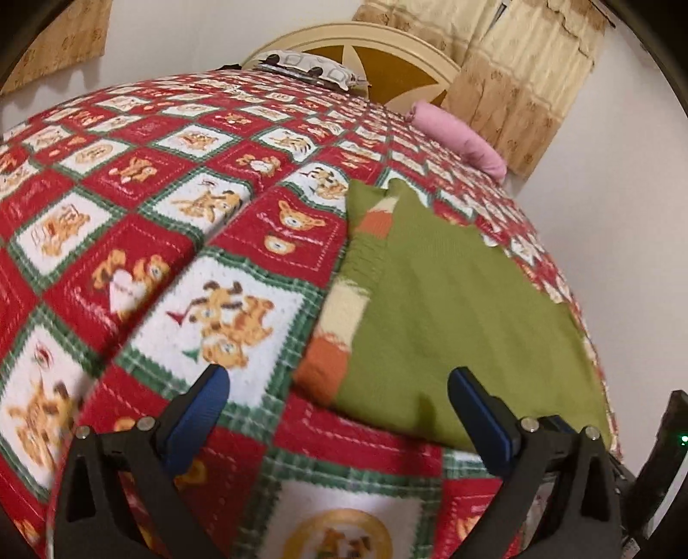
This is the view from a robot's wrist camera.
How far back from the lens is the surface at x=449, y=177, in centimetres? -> Estimated at 54.6 centimetres.
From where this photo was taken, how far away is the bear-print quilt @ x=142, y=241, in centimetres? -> 13.1 centimetres, roughly.
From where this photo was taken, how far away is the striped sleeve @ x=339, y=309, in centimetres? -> About 12.9 centimetres.
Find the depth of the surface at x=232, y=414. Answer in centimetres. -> Close to 9.3 centimetres.
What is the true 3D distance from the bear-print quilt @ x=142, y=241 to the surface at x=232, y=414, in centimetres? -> I'd say 12.1 centimetres.
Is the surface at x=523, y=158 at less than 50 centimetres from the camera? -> no
